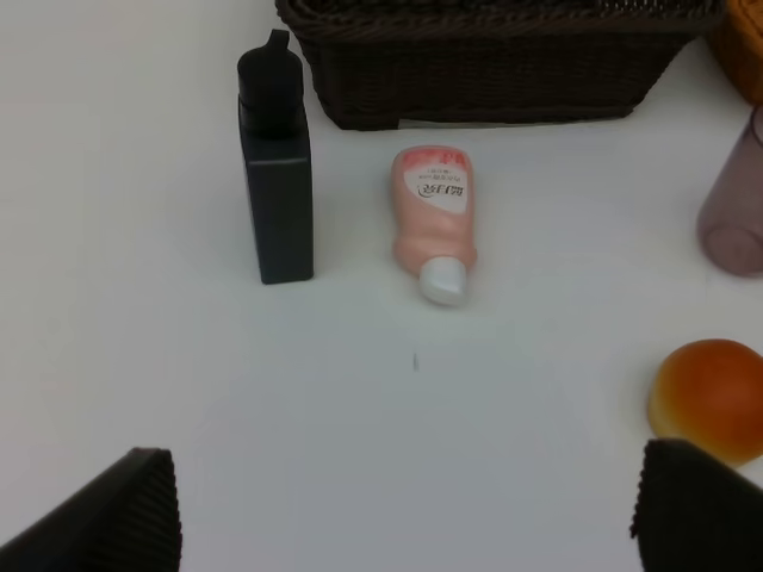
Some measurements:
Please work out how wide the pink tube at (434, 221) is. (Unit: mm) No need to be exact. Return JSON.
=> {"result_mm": 47}
